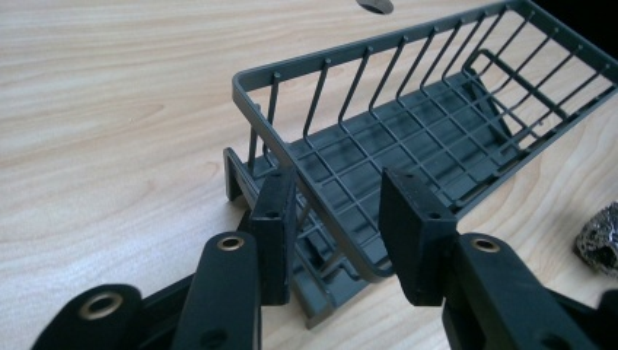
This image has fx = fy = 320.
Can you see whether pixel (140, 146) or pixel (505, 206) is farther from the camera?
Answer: Pixel (505, 206).
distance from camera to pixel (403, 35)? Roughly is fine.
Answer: 194 millimetres, roughly.
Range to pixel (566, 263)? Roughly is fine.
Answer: Approximately 239 millimetres.
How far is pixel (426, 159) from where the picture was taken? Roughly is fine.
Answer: I'd say 228 millimetres.
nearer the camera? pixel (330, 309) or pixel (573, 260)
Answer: Pixel (330, 309) is the nearer one.
